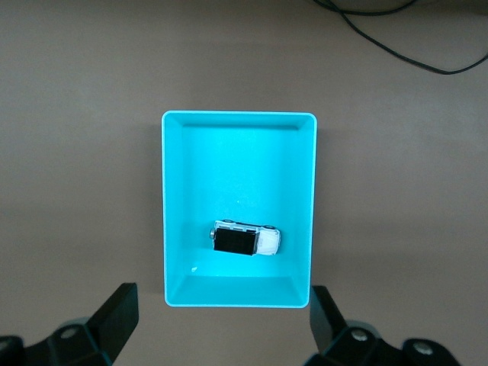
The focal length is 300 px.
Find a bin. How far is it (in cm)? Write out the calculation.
Pixel: (238, 114)
Opposite edges: (163, 208), (313, 210)
Size in the image = √((313 - 163)² + (210 - 208)²) = 150 px
True size ≈ 24.5 cm
Distance from the camera = focal length · true size / size in the image = 300 · 24.5 / 150 = 49.0 cm
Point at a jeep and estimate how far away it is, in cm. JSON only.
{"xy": [245, 239], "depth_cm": 49.5}
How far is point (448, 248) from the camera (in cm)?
56.9
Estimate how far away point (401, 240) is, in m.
0.57
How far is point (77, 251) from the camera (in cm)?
56.8
